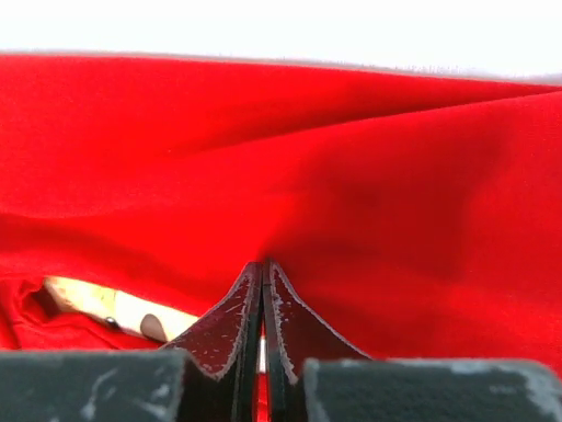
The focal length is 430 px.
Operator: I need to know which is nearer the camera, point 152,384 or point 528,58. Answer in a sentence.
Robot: Of point 152,384 and point 528,58, nearest the camera position is point 152,384.
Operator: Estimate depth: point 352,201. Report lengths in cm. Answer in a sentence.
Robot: In this image, the depth of point 352,201 is roughly 13.6 centimetres.
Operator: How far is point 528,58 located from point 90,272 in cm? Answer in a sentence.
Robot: From point 528,58 to point 90,272 it is 17.4 centimetres.
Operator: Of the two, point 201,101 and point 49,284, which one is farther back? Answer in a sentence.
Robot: Between point 201,101 and point 49,284, the greater distance from the camera belongs to point 49,284.
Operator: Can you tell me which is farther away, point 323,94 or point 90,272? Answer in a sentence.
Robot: For point 323,94 versus point 90,272, the deeper object is point 90,272.
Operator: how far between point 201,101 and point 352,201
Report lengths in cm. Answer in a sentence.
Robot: Point 201,101 and point 352,201 are 6.1 centimetres apart.
